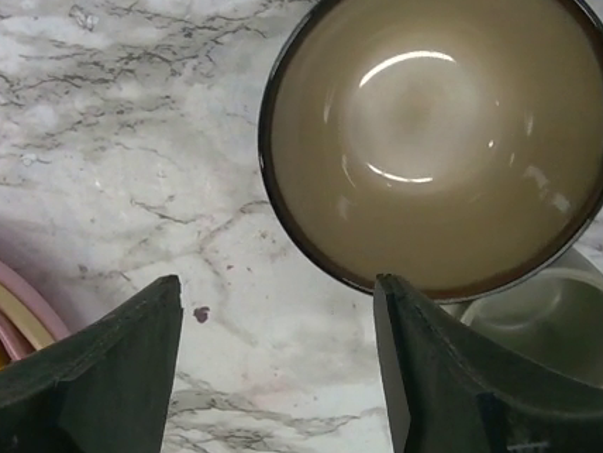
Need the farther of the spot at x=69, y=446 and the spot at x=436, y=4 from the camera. The more distant is the spot at x=436, y=4.
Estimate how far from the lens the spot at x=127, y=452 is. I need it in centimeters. The camera is 10.3cm from the spot at x=127, y=452.
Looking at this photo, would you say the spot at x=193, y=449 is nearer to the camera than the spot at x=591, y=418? no
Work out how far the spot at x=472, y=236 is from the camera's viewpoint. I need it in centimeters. The depth is 20.3cm.
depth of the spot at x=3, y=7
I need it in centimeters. Maybe 22.1cm.
